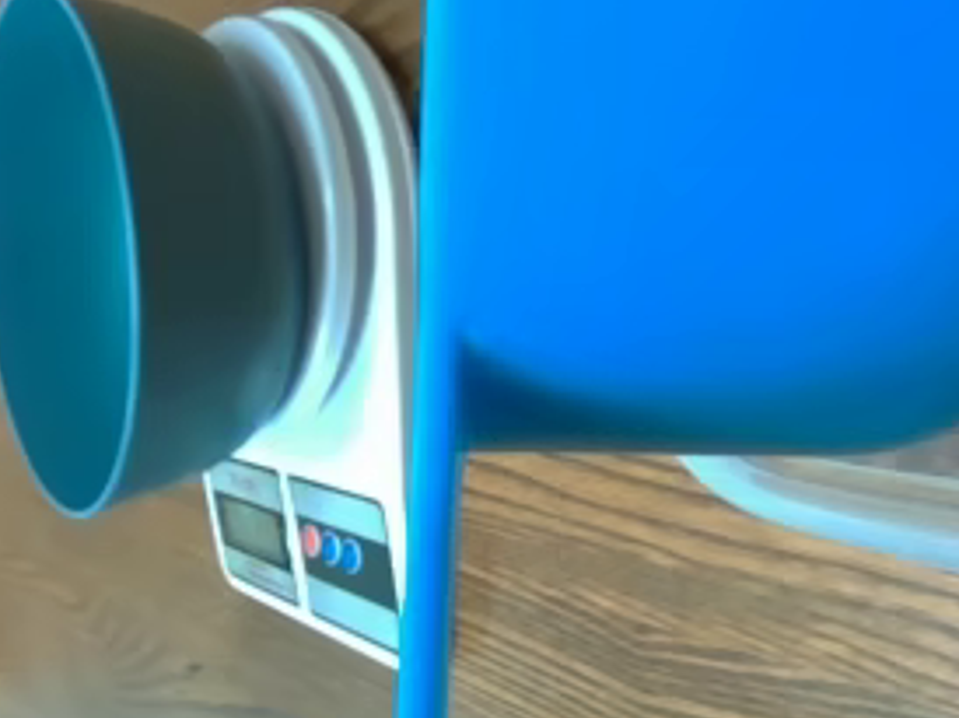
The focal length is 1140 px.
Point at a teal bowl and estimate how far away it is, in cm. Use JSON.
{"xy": [134, 169], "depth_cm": 29.5}
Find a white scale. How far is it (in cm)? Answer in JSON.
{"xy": [302, 495], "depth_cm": 41.6}
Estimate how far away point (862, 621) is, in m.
0.252
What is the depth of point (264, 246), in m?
0.328
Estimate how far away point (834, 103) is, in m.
0.073
